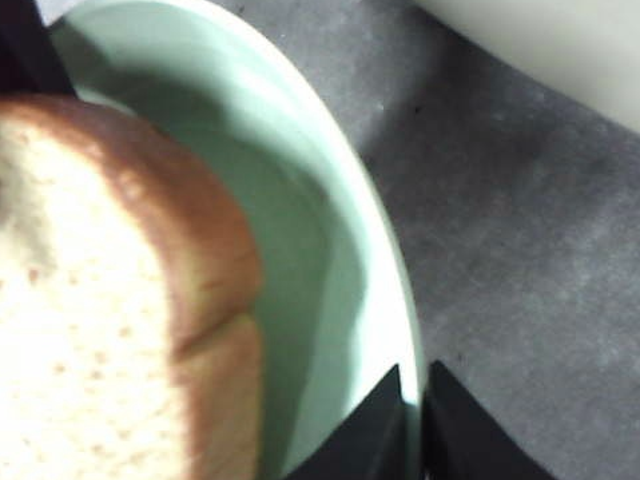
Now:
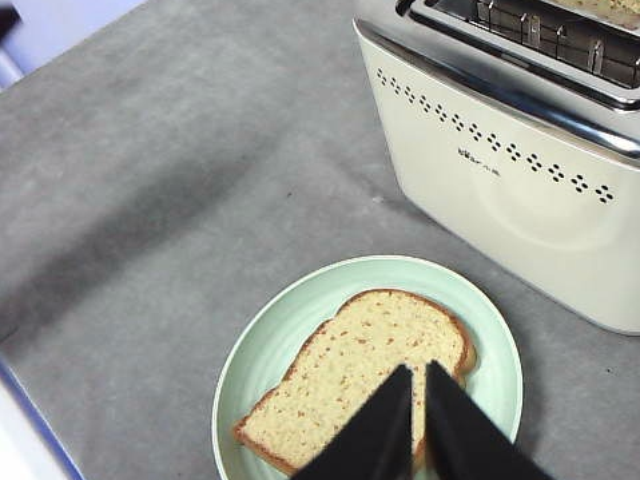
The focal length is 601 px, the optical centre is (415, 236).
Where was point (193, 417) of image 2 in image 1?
hidden
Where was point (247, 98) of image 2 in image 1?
out of view
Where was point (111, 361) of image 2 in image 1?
hidden
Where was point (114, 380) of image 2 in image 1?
hidden
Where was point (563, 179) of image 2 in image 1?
out of view
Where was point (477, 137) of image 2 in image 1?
out of view
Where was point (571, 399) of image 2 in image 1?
out of view
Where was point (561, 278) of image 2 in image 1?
out of view
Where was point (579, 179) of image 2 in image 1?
out of view
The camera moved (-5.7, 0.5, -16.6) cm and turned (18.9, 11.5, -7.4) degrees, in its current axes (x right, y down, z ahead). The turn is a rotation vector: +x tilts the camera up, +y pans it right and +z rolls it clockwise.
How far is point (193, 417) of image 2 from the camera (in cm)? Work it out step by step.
In image 1: hidden, so can't triangulate
Estimated depth: about 41.9 cm
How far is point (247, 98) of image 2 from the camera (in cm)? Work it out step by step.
In image 1: out of view, so can't triangulate
Estimated depth: about 62.3 cm
